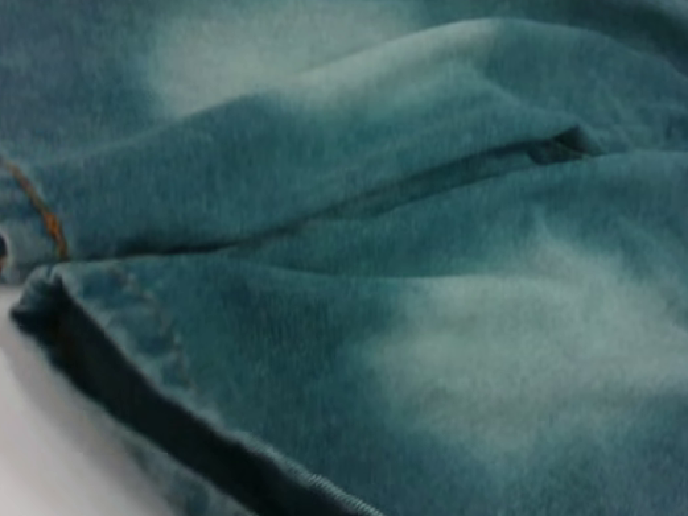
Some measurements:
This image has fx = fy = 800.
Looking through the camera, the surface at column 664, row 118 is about 45.4 cm away.
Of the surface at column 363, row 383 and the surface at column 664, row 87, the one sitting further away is the surface at column 664, row 87.
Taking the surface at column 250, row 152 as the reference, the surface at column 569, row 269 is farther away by 4.6 cm.
